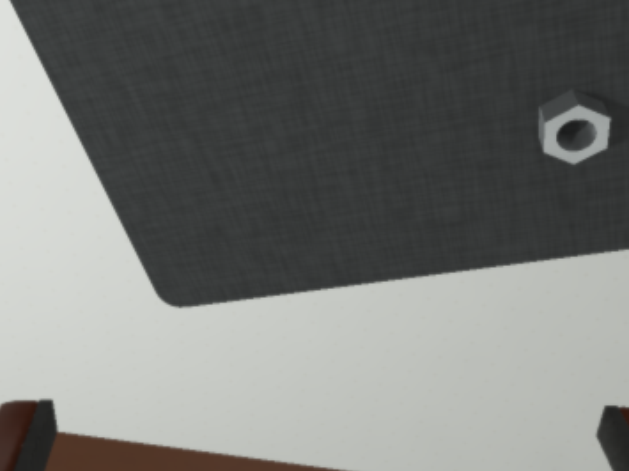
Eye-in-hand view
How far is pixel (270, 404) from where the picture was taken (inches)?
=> about 23.6 inches
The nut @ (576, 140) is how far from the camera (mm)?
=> about 421 millimetres
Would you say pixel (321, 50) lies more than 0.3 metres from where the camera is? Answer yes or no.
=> yes
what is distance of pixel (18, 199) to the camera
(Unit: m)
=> about 0.484 metres
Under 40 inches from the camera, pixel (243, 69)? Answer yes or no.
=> yes
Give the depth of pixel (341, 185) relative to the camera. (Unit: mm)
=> about 460 millimetres
